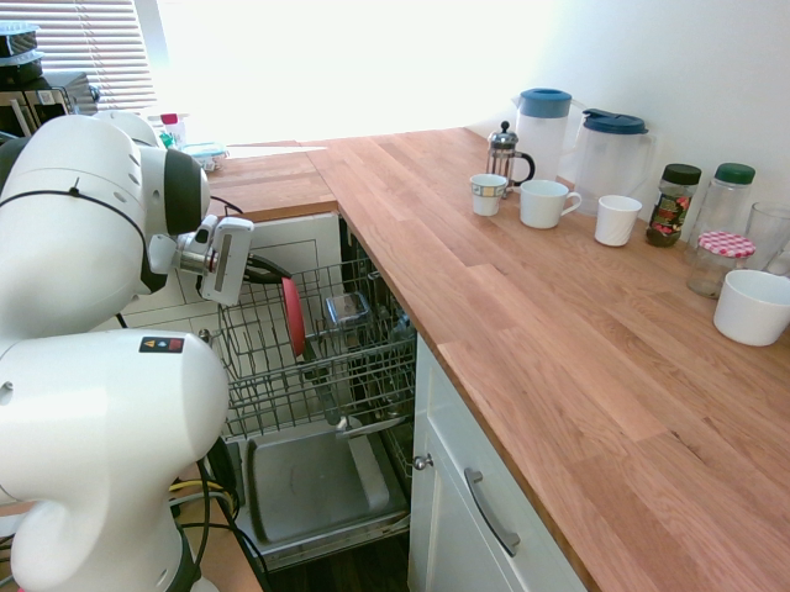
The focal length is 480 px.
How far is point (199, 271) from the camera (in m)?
1.02
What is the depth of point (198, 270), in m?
1.02
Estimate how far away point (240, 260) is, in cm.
103.6
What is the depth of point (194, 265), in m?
1.01
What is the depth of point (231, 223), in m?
1.00
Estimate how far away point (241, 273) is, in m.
1.06
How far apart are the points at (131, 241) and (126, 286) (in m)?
0.16
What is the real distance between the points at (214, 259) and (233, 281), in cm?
6.8
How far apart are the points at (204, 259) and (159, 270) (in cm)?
11.3
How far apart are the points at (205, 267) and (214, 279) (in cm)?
3.9
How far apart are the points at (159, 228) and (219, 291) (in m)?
0.21
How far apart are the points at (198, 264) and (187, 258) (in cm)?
2.5
